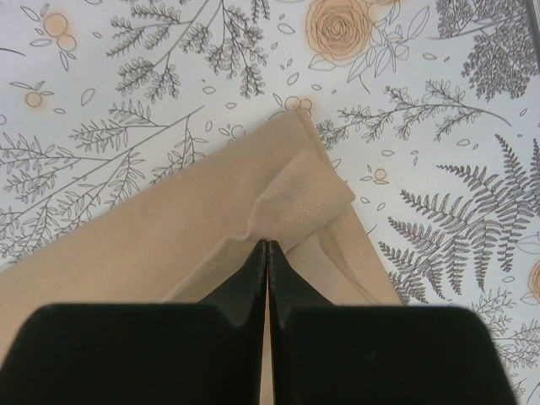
The spot at [47, 160] appears at a camera distance of 192 millimeters.
Taking depth into account, the spot at [280, 104] and the spot at [444, 247] are 149 millimeters apart.
The distance from the camera to the spot at [59, 257] is 203 millimeters.
In camera coordinates, the spot at [444, 247] has a depth of 229 millimeters.
Measured point to point, the spot at [47, 160] and the spot at [496, 232] are 295 millimeters apart.
The estimated depth of the spot at [280, 104] from the camera is 198 millimeters.
The estimated depth of the spot at [240, 166] from the camera is 202 millimeters.
